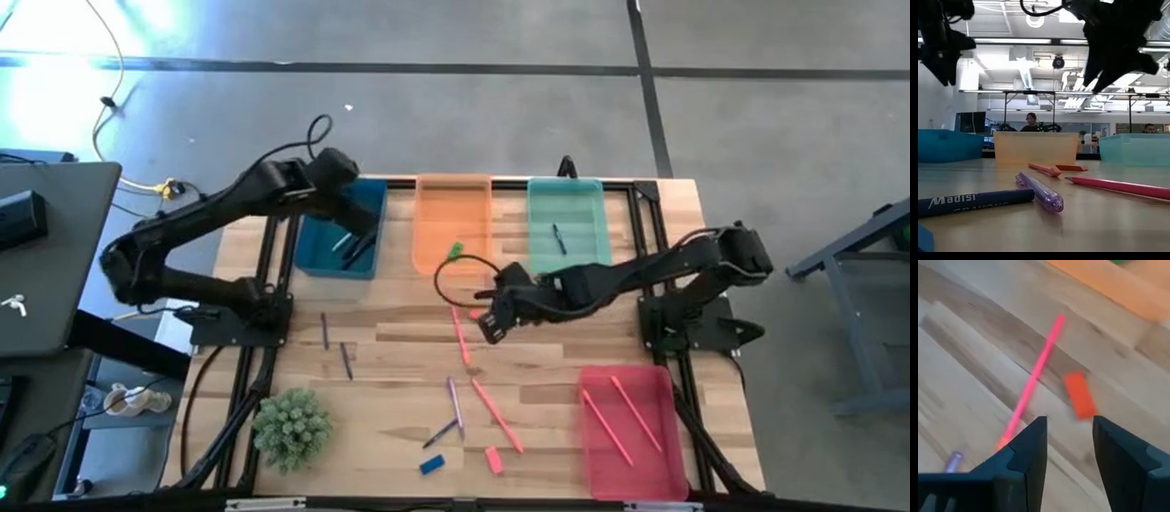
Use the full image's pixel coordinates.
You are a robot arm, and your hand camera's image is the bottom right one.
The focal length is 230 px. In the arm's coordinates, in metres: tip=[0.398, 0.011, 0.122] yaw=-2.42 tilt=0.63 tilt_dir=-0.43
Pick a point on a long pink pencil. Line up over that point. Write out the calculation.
Long pink pencil: at (1032, 382)
Where the gripper would land: (1097, 429)
Error right in the image ≈ -0.069 m
Error up in the image ≈ 0.052 m
Image right, in the arm's axes = (cos(yaw), sin(yaw)) = (cos(-2.42), sin(-2.42)) = (-0.751, -0.661)
Image up, in the arm's axes = (-sin(yaw), cos(yaw)) = (0.661, -0.751)
Move = error right × image right + error up × image up = -0.069 × (-0.751, -0.661) + 0.052 × (0.661, -0.751) = (0.086, 0.007) m
New position = tip + move = (0.398, 0.011) + (0.086, 0.007) = (0.484, 0.018) m
Length of the move = √(0.086² + 0.007²) = 0.086 m
Already lined up (within 0.02 m)? 0.086 ≥ 0.02, so no
